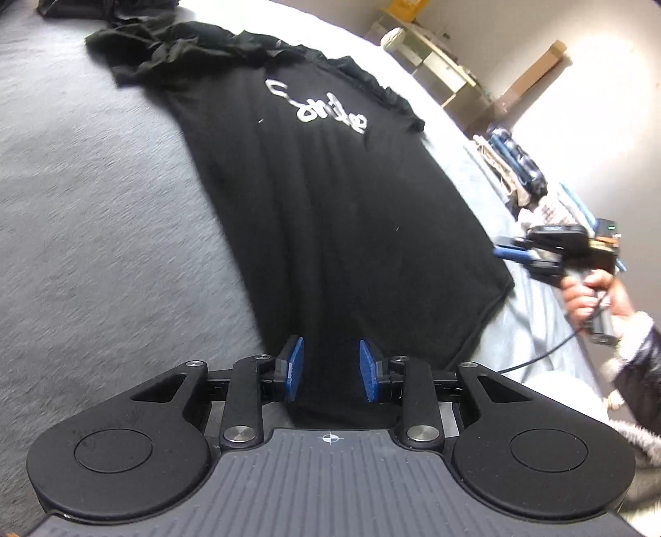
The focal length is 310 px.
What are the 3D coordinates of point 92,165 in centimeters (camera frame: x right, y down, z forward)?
(-17.6, -8.1, 16.7)

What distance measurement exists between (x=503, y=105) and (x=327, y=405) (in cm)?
193.8

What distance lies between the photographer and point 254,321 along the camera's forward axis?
194 mm

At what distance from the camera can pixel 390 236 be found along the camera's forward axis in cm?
32.8

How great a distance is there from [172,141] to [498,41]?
209.3 cm

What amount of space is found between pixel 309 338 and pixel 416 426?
153 millimetres

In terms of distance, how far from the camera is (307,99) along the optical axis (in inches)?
14.59

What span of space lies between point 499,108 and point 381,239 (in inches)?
69.08

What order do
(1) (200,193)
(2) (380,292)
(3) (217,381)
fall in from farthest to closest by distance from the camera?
(2) (380,292) → (1) (200,193) → (3) (217,381)

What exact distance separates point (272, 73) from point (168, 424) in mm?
433

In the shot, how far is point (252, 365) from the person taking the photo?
0.10 meters

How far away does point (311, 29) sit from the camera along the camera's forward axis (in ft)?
2.15

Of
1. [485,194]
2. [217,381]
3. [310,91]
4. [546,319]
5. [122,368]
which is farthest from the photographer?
[485,194]

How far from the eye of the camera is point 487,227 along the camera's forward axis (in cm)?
54.3

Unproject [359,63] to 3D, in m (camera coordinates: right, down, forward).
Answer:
(0.073, -0.562, 0.679)

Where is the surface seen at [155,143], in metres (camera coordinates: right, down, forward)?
(-0.145, -0.109, 0.209)

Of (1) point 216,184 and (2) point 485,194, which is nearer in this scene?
(1) point 216,184

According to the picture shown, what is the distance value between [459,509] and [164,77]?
0.36 meters

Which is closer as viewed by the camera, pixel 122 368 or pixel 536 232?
pixel 122 368

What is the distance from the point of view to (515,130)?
1.48m

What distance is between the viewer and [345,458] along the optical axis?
5.8 cm

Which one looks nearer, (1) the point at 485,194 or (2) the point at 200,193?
(2) the point at 200,193

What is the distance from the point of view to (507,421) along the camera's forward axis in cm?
6.2
